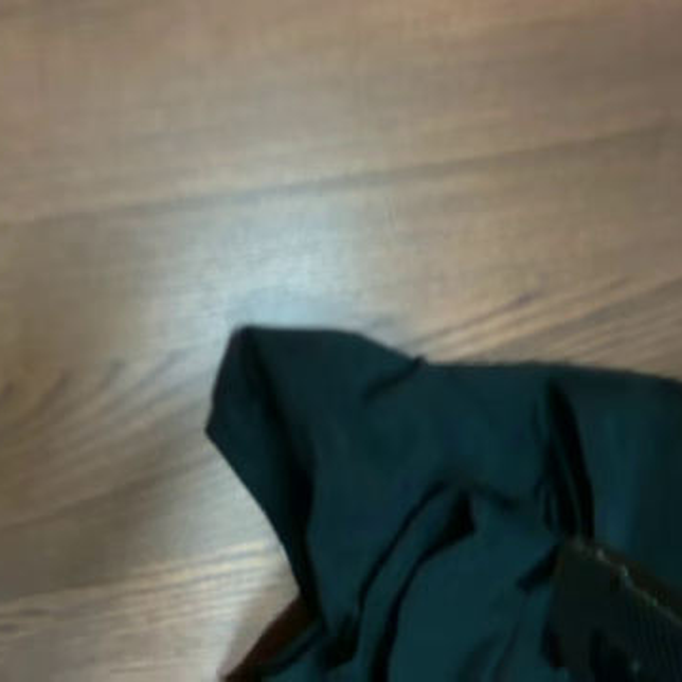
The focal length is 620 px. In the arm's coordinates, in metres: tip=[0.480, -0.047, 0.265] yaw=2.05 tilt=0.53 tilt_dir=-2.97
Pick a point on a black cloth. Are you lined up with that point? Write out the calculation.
Black cloth: at (427, 470)
Going straight down, the gripper lands at: (182, 419)
Offset right in the image ≈ 0.148 m
Offset up in the image ≈ -0.030 m
Image right, in the arm's axes = (cos(yaw), sin(yaw)) = (cos(2.05), sin(2.05)) = (-0.461, 0.887)
Image up, in the arm's axes = (-sin(yaw), cos(yaw)) = (-0.887, -0.461)
Move = offset right × image right + offset up × image up = 0.148 × (-0.461, 0.887) + (-0.030) × (-0.887, -0.461) = (-0.042, 0.145) m
Target = tip + move = (0.480, -0.047) + (-0.042, 0.145) = (0.438, 0.098) m
Distance to move = √((-0.042)² + 0.145²) = 0.151 m
Lined up (within 0.02 m)? 0.151 ≥ 0.02, so no
